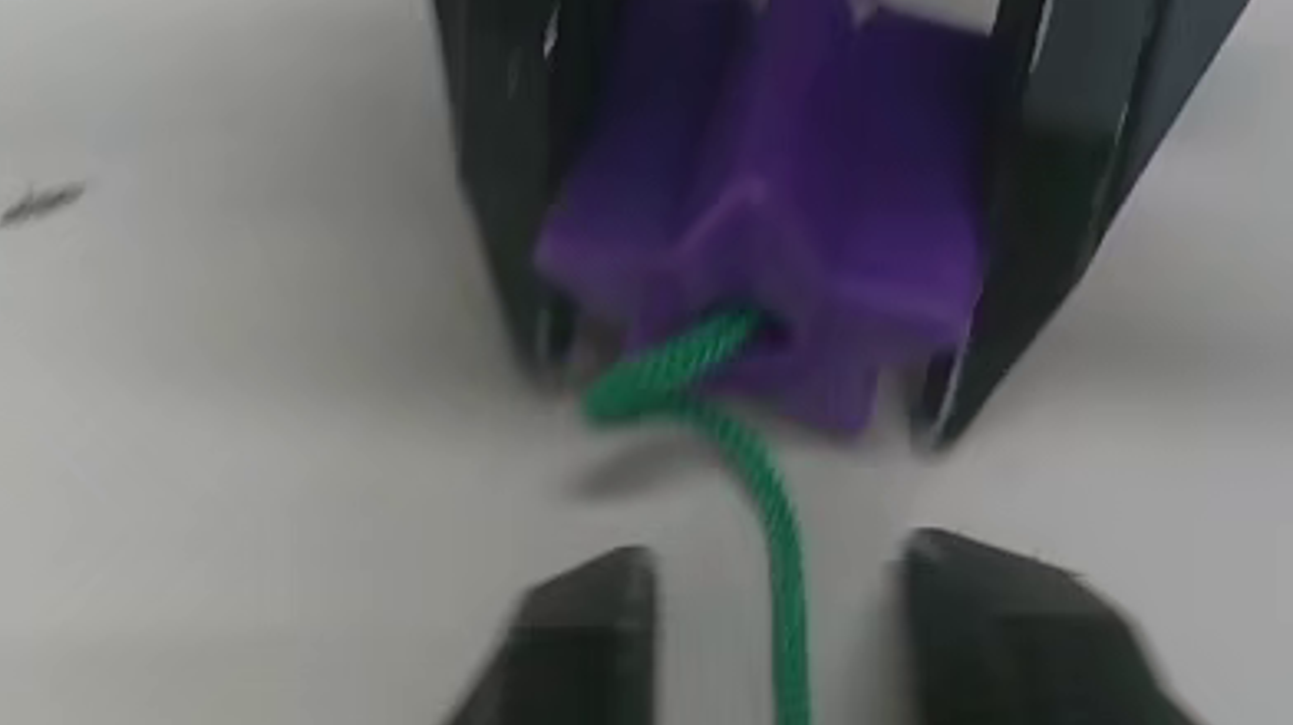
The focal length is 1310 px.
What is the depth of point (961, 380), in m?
0.104
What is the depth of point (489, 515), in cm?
10.6
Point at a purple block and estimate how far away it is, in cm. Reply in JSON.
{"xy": [786, 140], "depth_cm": 9.2}
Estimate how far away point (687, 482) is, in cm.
10.7
